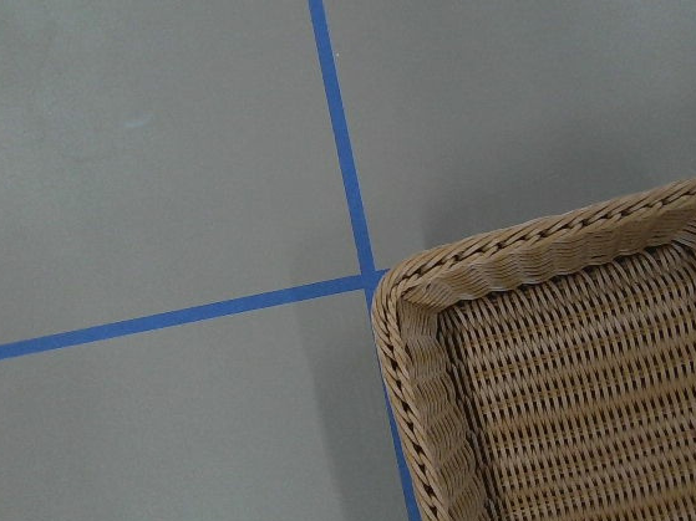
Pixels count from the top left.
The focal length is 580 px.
1. Report the depth value at the surface at (319, 69).
[a] 571mm [b] 407mm
[b] 407mm
2. Which one is less deep in the scene, the surface at (352, 240) or the surface at (422, 453)?
[a] the surface at (422, 453) [b] the surface at (352, 240)
[a] the surface at (422, 453)
3. is the camera less than 600mm away from the surface at (56, 287)
[a] No [b] Yes
[b] Yes
